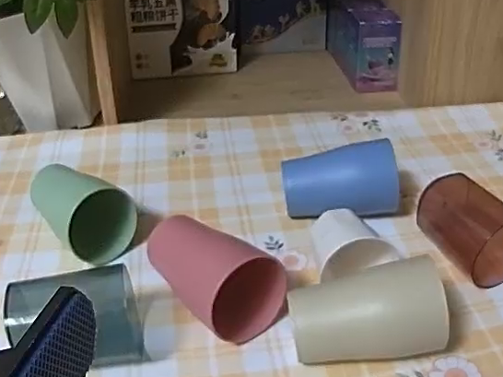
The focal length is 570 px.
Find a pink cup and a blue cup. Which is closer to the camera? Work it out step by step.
Pink cup: pixel (251, 298), depth ~ 43.1 cm
Blue cup: pixel (354, 177), depth ~ 51.7 cm
Comparison: 43.1 < 51.7
Closer to the camera: pink cup
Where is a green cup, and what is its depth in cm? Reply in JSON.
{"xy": [108, 236], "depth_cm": 49.6}
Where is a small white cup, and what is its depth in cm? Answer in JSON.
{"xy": [348, 244], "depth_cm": 42.4}
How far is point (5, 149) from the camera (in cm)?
65.2
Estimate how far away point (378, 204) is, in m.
0.524
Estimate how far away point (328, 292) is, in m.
0.381
